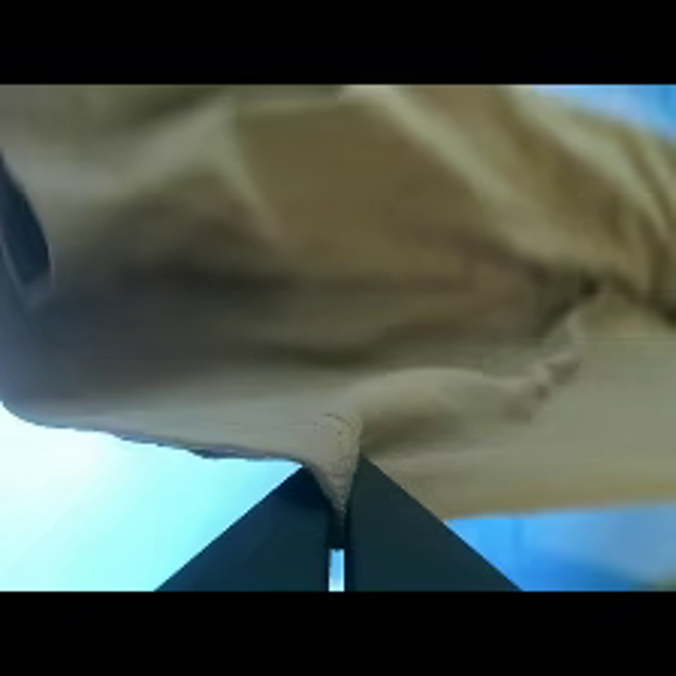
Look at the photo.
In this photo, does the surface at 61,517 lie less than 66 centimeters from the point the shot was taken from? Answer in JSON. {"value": true}
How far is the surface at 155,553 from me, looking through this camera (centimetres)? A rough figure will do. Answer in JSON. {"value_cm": 29}
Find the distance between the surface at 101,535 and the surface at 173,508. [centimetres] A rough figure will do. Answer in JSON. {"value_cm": 3}
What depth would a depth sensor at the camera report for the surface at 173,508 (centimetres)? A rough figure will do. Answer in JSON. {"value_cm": 30}
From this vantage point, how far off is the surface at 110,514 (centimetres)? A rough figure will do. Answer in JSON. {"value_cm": 28}
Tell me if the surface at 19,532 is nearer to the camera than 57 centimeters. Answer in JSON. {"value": true}
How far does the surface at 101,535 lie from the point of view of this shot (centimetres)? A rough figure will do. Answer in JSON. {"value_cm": 28}
